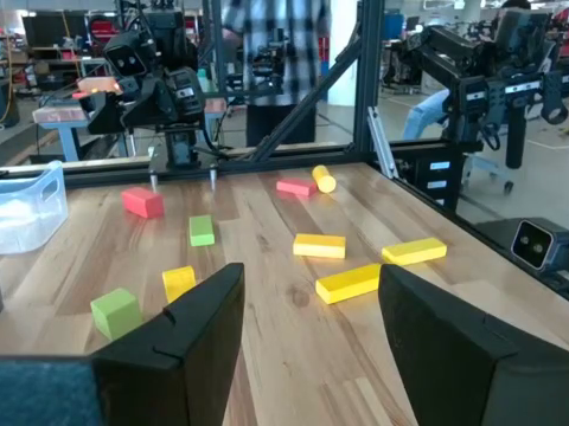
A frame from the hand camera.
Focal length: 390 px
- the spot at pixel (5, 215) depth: 0.46 meters
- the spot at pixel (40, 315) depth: 0.37 meters
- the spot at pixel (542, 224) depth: 0.41 meters
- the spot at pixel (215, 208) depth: 0.60 meters
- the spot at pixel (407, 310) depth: 0.09 meters
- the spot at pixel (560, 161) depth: 3.56 meters
